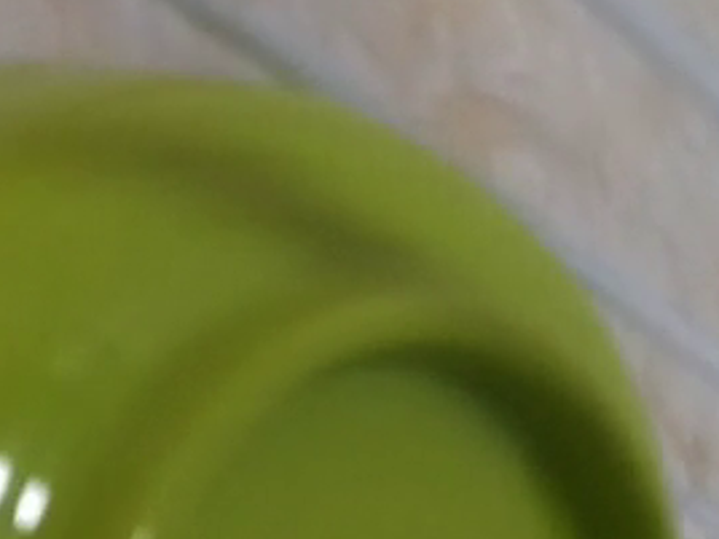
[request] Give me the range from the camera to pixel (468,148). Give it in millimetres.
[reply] Around 220 mm.
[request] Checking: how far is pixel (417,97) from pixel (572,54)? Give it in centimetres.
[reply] Around 4.2 cm.
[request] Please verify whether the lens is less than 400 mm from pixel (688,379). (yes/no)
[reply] Yes.
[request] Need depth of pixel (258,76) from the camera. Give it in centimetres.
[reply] Around 19.2 cm.
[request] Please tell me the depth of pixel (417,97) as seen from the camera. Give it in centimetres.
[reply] Around 21.4 cm.
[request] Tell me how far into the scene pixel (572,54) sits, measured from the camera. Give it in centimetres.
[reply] Around 24.2 cm.
